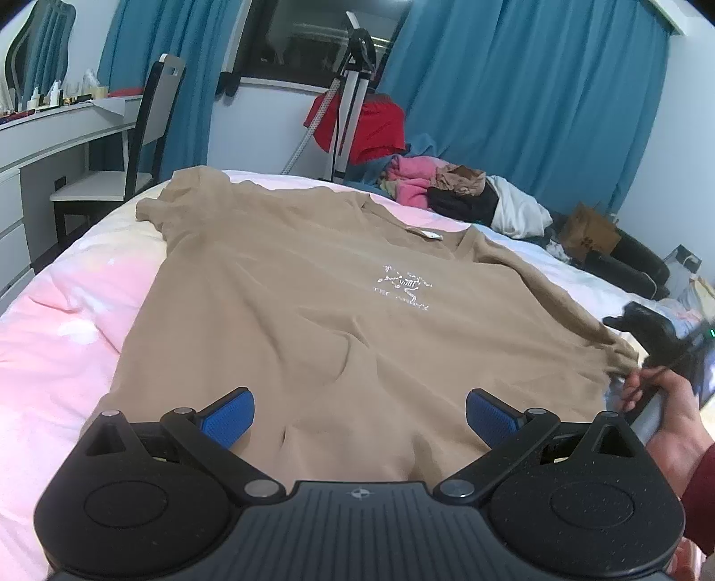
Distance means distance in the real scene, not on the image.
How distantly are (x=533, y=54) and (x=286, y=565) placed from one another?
6.181ft

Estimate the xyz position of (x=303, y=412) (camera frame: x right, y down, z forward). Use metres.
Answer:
(-0.035, 0.063, 0.196)

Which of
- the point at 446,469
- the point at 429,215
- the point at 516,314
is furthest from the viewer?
the point at 429,215

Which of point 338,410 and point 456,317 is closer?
point 338,410

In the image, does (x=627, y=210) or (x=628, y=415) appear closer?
(x=628, y=415)

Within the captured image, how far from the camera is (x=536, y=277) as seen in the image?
409 millimetres

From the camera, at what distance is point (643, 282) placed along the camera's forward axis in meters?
1.036

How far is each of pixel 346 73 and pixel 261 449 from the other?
1.073 metres

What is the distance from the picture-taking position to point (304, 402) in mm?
203

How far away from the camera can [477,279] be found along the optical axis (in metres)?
0.393

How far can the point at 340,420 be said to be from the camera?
0.642 ft

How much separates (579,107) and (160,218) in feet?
6.352

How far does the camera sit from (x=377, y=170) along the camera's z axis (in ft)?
4.338

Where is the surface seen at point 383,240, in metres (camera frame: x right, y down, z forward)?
(0.031, -0.096, 0.459)

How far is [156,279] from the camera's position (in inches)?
9.82

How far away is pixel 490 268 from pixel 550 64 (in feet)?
5.147

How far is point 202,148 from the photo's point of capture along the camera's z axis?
4.376 feet

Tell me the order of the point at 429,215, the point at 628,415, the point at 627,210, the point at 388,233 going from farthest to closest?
the point at 627,210 → the point at 429,215 → the point at 388,233 → the point at 628,415

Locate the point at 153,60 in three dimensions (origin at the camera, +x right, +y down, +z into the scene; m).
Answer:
(-0.995, -1.195, 1.011)

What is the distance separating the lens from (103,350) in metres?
0.194

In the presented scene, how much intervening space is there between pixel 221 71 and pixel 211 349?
5.187 feet

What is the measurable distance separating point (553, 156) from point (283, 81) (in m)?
1.402

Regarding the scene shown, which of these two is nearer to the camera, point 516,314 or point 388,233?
point 516,314
